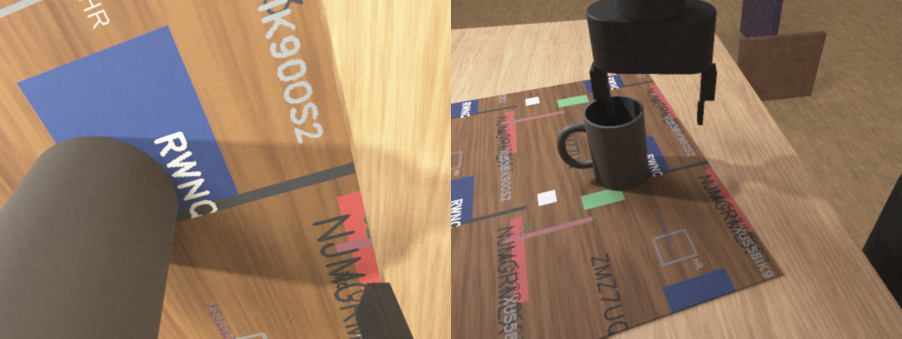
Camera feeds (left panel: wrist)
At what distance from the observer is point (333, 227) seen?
19.9 cm

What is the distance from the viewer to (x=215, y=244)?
0.675 ft

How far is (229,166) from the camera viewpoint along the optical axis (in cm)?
17.9

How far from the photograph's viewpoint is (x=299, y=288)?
0.732 feet

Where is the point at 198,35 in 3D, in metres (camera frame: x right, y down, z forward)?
(-0.010, -0.049, 0.147)

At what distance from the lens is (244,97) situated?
16.1 centimetres

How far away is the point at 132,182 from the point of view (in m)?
0.156

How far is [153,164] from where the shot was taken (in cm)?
17.4

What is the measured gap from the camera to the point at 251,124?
0.168m

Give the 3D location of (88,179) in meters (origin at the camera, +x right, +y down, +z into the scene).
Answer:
(-0.050, 0.003, 0.146)

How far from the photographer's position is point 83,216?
0.131 metres
